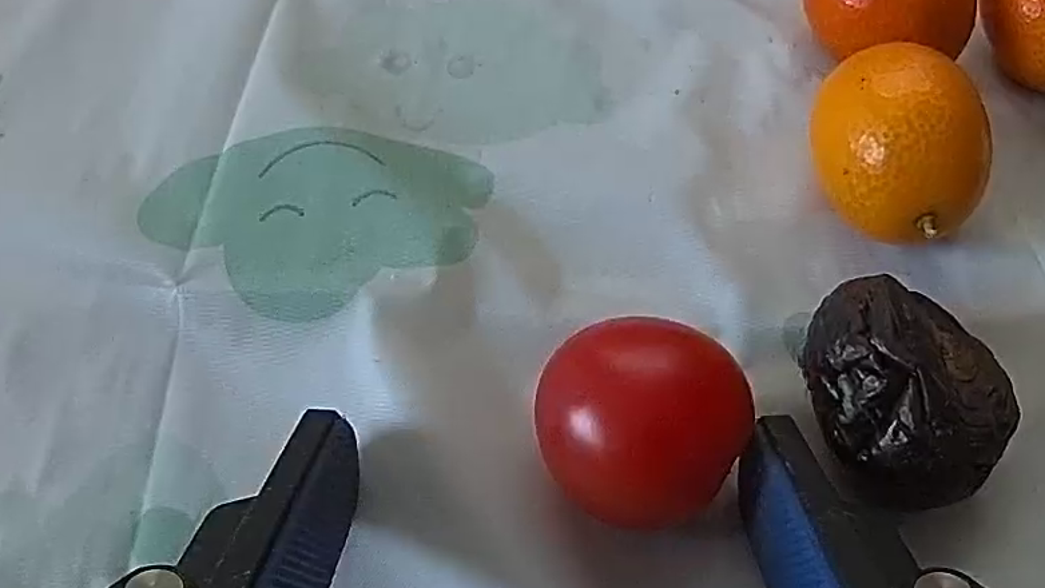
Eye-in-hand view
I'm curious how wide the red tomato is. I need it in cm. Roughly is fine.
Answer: Approx. 3 cm.
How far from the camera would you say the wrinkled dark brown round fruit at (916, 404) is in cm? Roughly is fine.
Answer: Approx. 10 cm.
